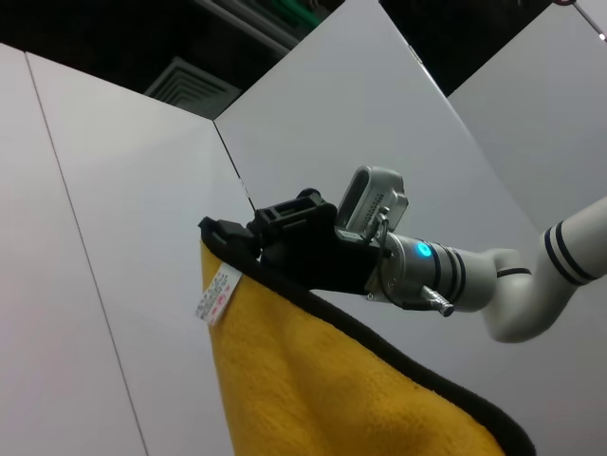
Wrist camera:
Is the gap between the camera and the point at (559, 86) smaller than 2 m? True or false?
true
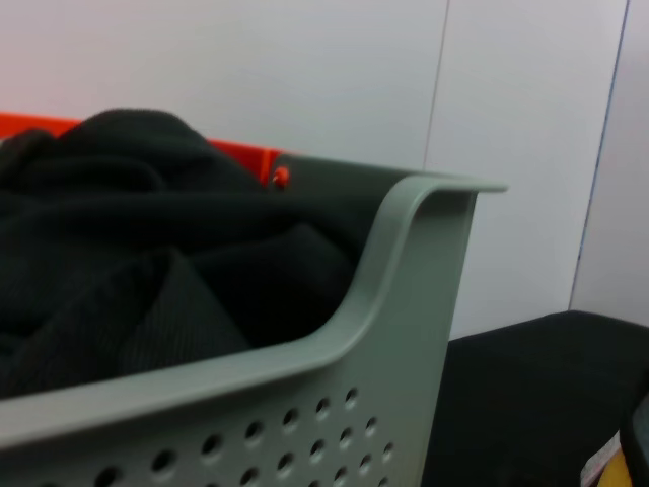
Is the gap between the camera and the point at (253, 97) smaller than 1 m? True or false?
true
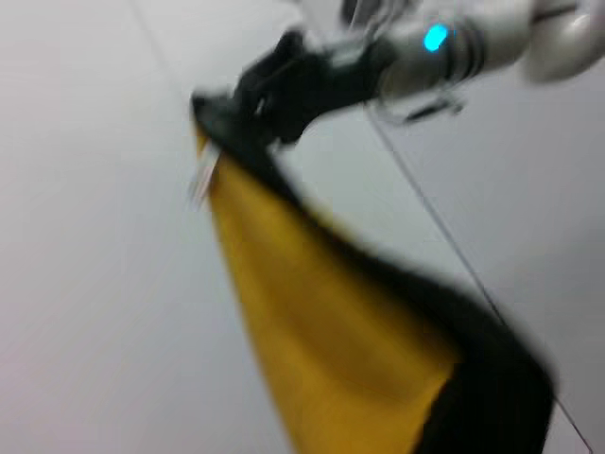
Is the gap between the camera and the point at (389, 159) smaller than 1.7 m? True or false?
true
